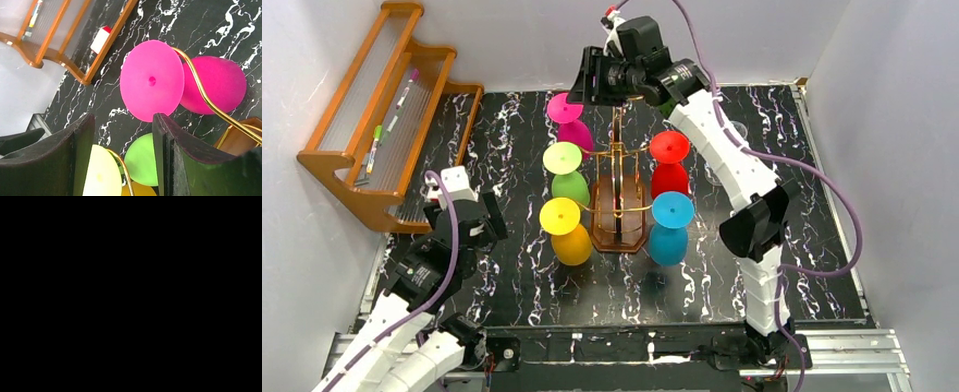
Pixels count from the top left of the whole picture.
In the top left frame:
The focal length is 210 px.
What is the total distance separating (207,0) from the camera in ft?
1.435

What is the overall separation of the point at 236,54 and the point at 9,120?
2.357 ft

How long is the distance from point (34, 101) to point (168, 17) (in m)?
0.537

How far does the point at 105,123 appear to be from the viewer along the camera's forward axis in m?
0.582

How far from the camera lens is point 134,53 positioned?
0.675ft

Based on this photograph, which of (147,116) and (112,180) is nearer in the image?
(147,116)

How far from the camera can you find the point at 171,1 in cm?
48.8

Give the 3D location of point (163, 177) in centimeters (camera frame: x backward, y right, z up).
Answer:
(-12.0, 1.8, -4.4)

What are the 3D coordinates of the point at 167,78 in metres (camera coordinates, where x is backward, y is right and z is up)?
(-0.186, 0.033, 0.017)

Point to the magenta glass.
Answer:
[152, 81]

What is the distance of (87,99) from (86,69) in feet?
0.304

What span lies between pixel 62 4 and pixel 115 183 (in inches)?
16.38

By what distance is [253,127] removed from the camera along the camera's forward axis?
14.23 inches

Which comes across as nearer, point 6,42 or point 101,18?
point 6,42

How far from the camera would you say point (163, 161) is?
121 millimetres

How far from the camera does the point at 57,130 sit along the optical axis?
0.702 m

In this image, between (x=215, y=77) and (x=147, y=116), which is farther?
(x=215, y=77)

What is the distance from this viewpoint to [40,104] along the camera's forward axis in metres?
0.775
